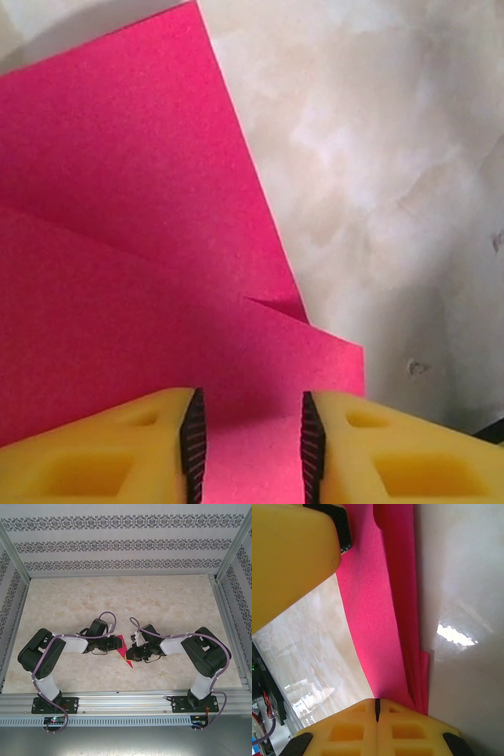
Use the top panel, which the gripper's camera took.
### Is the folded pink sheet at column 51, row 245 sitting left or right of the fingertips?
Options: left | right
left

### How much up-down offset separates the folded pink sheet at column 51, row 245 from the TCP's approach line in the tool frame?
Options: down: 3.5cm | up: 3.5cm
up: 3.5cm

